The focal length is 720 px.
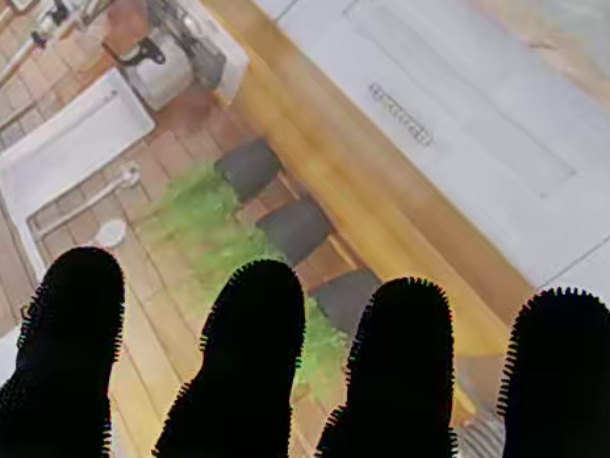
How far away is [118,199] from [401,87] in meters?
0.280

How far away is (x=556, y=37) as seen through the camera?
520 mm

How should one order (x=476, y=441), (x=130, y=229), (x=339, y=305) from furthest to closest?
1. (x=130, y=229)
2. (x=339, y=305)
3. (x=476, y=441)

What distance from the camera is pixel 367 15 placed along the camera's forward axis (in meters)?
0.669

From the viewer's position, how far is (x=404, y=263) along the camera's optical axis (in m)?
0.583

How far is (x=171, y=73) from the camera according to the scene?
0.738 metres

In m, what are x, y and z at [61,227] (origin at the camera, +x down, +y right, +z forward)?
(-0.001, -0.242, 0.685)

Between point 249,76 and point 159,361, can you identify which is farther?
point 249,76

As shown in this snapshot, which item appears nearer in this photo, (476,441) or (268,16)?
(476,441)

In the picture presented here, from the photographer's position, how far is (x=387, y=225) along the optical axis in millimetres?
600

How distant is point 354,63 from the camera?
662 mm

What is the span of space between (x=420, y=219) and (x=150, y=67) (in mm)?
340

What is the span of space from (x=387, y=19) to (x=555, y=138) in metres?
0.184

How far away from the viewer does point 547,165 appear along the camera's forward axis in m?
0.573

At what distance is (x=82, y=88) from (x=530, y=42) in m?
0.457

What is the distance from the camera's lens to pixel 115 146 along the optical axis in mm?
716

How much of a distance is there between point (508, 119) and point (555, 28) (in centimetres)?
9.8

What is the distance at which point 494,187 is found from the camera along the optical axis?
0.582 metres

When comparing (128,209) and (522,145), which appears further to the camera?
(128,209)

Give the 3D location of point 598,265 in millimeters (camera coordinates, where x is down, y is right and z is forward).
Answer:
(24, 195, 540)

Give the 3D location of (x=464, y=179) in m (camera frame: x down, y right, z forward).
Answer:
(-0.039, 0.120, 0.593)

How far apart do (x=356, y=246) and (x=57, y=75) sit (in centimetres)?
41.9

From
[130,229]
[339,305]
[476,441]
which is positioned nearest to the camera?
[476,441]
